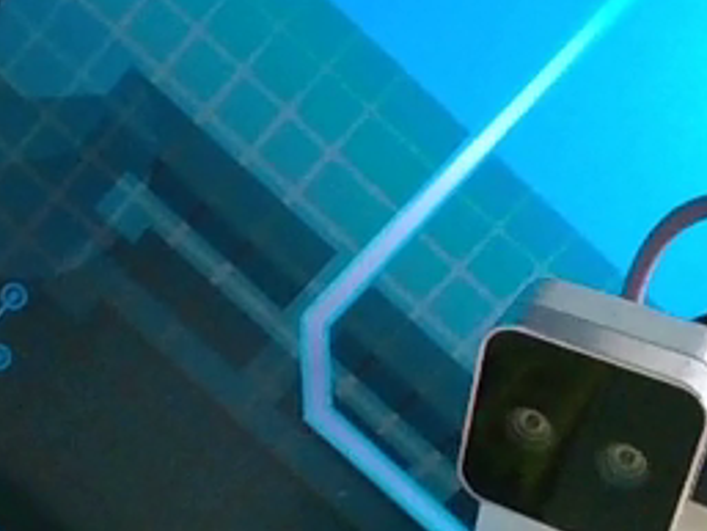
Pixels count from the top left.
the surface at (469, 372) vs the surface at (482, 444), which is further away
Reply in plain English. I'd go with the surface at (469, 372).
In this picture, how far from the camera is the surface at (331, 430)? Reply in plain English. Roughly 70.1 centimeters.
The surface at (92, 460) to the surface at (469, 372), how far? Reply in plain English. The distance is about 25.8 centimeters.
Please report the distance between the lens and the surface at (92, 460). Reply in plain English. Somewhere near 70.9 centimeters.
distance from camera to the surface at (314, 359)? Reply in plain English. About 69.3 centimeters from the camera.
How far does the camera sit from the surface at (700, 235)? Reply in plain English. It's about 67.4 centimeters away.
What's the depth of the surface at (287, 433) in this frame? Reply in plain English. The depth is 70.2 centimeters.
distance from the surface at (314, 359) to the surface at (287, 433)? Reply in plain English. Roughly 5.4 centimeters in a straight line.
